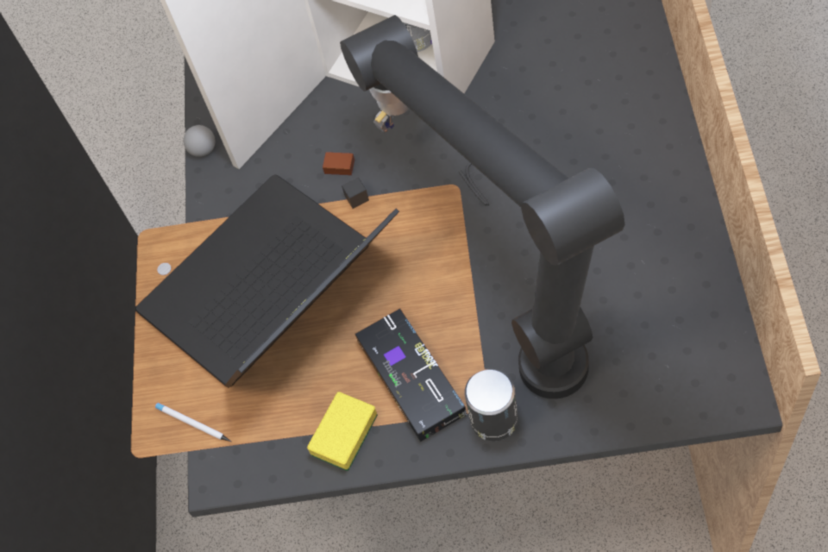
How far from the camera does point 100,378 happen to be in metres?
2.547

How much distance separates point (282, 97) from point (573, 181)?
2.961 ft

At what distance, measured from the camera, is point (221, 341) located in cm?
194.7

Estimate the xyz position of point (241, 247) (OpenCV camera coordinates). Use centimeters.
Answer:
(-29.5, -5.0, 203.6)

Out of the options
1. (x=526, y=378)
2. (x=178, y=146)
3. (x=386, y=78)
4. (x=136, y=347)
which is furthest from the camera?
(x=178, y=146)

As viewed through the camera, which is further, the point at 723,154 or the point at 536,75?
the point at 536,75

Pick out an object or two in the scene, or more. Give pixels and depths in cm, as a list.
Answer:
- block (338, 163): 208.8 cm

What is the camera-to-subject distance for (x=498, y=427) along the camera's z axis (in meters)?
1.768

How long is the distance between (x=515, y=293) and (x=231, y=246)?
49.6 cm

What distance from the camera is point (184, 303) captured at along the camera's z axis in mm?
1994

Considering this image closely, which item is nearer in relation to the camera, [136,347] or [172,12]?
[172,12]

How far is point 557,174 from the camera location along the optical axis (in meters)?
1.400

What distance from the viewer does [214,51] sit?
75.17 inches

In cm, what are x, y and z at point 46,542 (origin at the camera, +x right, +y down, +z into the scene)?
(-65.7, 47.5, 211.8)

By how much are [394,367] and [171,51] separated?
1.969m

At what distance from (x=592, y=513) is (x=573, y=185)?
4.836ft

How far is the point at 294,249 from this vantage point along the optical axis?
2.019 metres

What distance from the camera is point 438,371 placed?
1.850m
